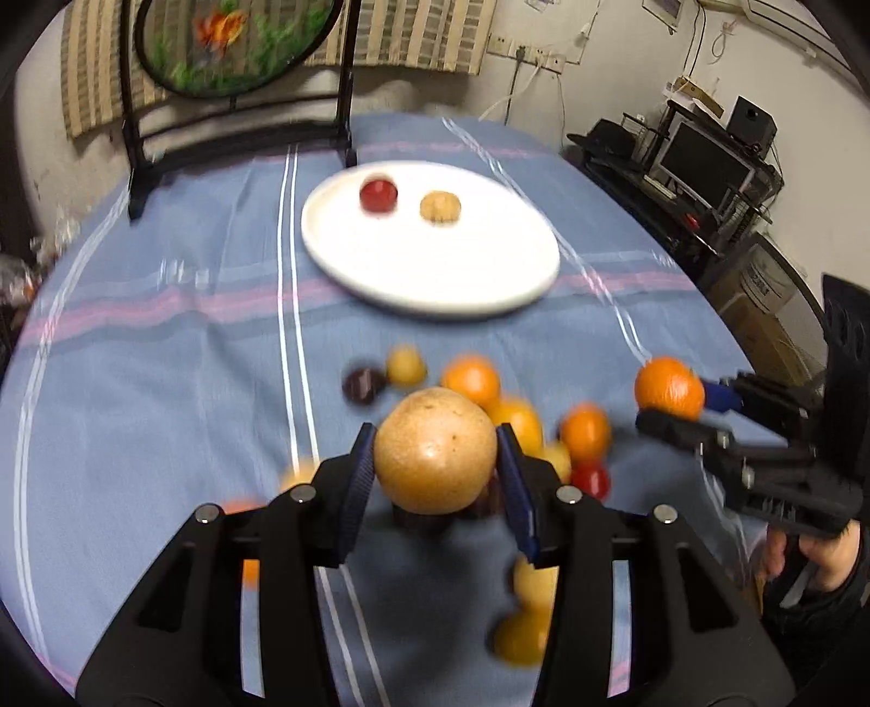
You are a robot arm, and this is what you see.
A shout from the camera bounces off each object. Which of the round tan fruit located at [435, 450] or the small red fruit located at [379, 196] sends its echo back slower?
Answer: The small red fruit
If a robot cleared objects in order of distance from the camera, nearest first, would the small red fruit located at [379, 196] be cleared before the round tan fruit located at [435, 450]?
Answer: No
